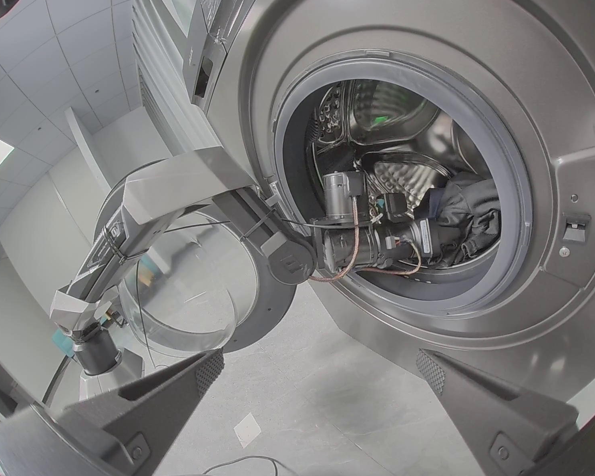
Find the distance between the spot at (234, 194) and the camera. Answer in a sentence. Along the camera's viewing axis, the spot at (234, 194) is 23.3 centimeters out.
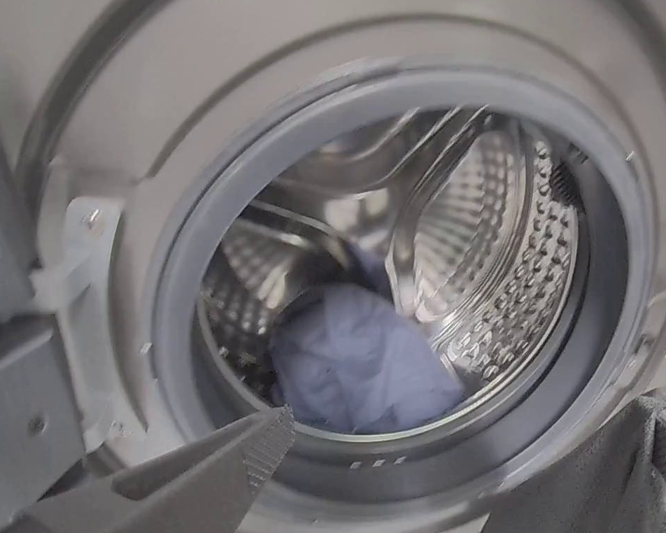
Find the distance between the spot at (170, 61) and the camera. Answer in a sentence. Along the camera's viewing axis, the spot at (170, 61) is 12.7 centimeters out.
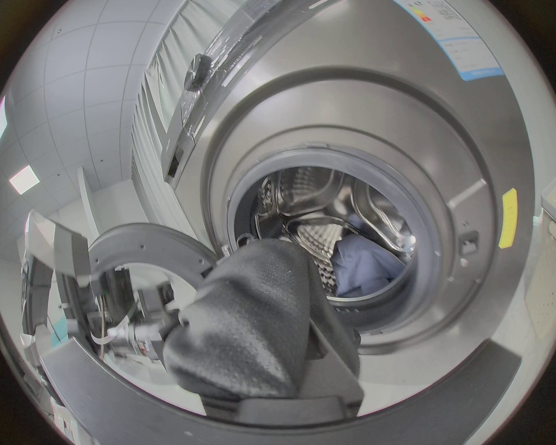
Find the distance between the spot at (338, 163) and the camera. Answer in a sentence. Along the camera's viewing axis, the spot at (338, 163) is 12.5 centimeters out.
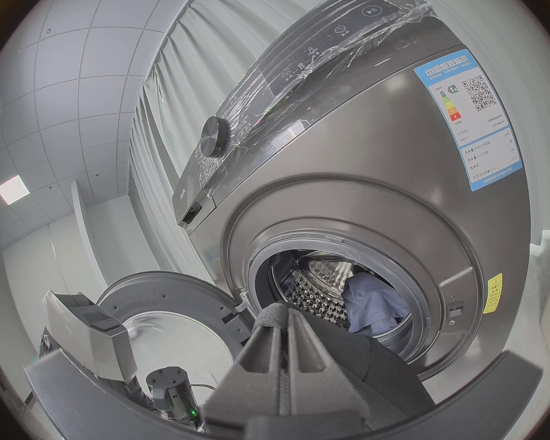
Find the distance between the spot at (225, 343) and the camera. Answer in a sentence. Along the camera's viewing axis, the spot at (225, 343) is 30.3 centimeters out.
